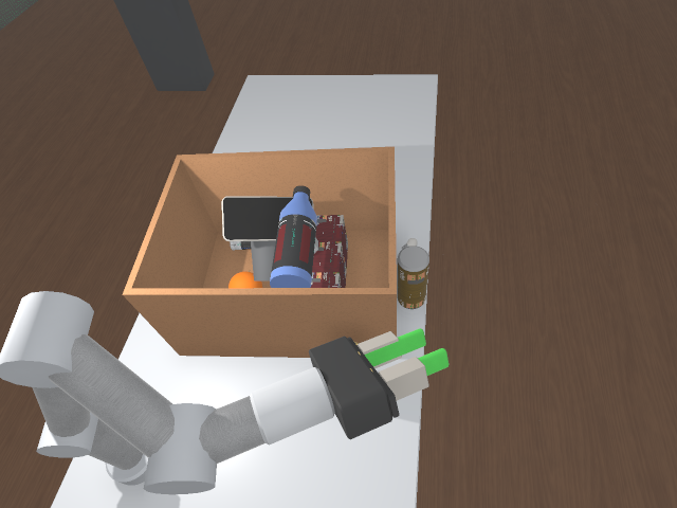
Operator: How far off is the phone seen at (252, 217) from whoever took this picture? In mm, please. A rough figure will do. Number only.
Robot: 788
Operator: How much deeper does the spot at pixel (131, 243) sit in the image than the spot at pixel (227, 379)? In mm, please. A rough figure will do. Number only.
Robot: 1335
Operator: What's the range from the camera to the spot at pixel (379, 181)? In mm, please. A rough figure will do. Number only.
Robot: 855
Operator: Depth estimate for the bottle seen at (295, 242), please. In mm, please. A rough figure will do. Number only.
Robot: 706
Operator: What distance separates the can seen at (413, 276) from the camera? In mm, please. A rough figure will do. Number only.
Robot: 760
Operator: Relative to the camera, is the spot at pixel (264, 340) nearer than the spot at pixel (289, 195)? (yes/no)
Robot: yes
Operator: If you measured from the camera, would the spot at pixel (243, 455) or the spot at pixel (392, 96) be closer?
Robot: spot at pixel (243, 455)
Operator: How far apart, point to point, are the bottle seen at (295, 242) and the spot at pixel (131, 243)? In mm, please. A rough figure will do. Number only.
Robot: 1700
